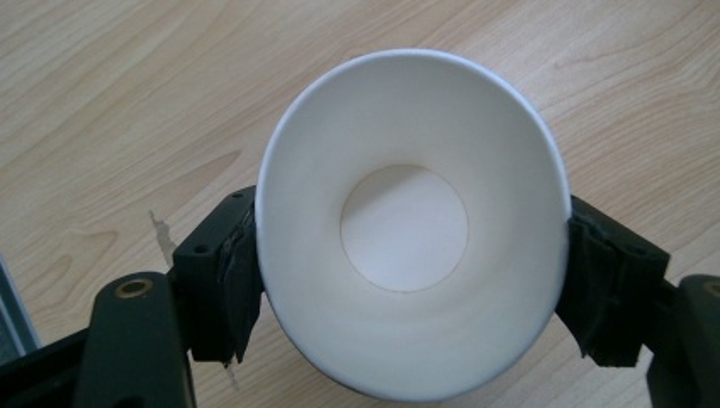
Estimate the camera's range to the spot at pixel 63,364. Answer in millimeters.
62 millimetres
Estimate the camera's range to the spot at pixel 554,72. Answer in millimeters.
178 millimetres
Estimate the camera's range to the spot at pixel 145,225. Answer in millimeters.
178 millimetres
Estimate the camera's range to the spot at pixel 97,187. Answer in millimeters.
183 millimetres
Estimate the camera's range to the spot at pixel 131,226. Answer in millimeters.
179 millimetres
